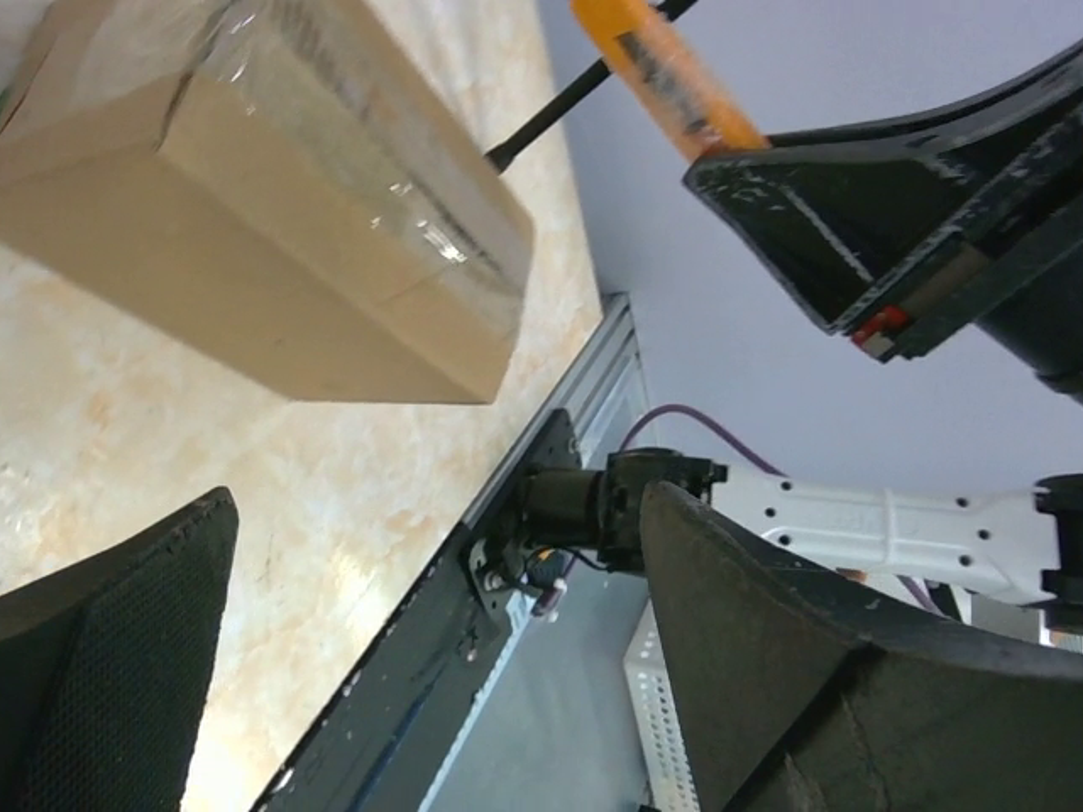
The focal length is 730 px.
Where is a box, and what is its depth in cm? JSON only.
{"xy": [229, 164], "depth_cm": 19.2}
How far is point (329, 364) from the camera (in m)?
0.304
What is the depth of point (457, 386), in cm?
29.2
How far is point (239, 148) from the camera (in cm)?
19.3
